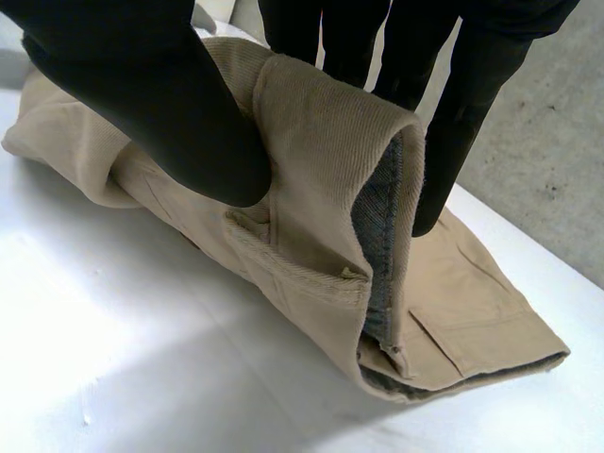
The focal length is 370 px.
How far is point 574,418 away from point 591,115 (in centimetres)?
42.8

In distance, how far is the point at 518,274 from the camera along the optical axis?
452 millimetres

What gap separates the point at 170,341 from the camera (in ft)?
0.644

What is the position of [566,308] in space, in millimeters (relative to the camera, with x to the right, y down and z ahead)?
(315, 100, 433)

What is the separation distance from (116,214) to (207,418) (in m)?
0.150

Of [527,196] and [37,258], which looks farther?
[527,196]

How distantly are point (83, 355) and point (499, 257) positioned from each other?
0.465m

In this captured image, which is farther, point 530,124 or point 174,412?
point 530,124

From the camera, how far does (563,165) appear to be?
1.775 ft

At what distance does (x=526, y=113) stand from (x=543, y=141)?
49 mm

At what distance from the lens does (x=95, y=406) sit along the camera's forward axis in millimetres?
162

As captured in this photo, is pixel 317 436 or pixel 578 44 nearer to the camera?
pixel 317 436

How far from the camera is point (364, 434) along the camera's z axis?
0.197m

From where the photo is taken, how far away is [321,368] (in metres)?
0.216

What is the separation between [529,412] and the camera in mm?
258

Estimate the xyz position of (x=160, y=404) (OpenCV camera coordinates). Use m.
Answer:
(-0.064, 0.084, 0.172)

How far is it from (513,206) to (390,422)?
1.659 ft

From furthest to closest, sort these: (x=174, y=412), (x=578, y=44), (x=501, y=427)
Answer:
(x=578, y=44)
(x=501, y=427)
(x=174, y=412)

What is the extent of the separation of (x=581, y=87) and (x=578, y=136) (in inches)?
2.62

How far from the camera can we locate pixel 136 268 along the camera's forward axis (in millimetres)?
224

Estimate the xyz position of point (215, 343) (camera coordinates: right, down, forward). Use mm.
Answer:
(-46, 66, 204)

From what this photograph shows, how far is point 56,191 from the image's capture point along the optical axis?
9.89 inches

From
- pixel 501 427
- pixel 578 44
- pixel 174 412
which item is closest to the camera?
pixel 174 412
